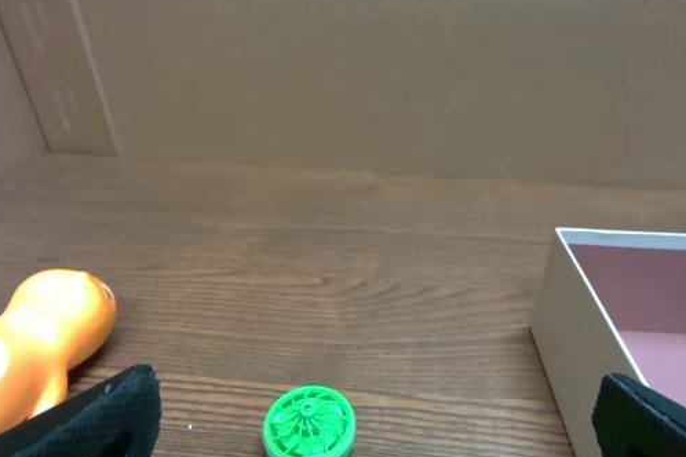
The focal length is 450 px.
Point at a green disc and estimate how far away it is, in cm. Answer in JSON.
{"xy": [310, 427], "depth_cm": 24.2}
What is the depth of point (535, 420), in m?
0.280
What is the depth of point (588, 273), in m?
0.326
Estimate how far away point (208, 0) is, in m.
0.515
